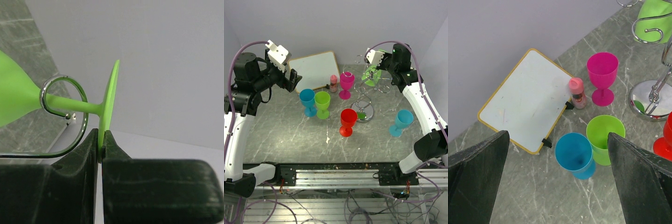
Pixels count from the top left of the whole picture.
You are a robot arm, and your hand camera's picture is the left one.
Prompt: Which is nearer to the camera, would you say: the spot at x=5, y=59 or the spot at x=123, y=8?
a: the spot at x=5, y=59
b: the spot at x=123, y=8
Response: a

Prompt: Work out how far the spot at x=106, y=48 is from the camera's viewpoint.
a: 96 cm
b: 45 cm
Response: b

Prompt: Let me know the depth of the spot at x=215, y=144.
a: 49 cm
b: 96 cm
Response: a

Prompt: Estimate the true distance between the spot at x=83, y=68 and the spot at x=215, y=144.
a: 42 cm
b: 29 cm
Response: a

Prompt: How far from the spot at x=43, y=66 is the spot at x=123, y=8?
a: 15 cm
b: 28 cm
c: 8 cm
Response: b

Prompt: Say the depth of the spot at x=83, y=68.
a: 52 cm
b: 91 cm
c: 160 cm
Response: a

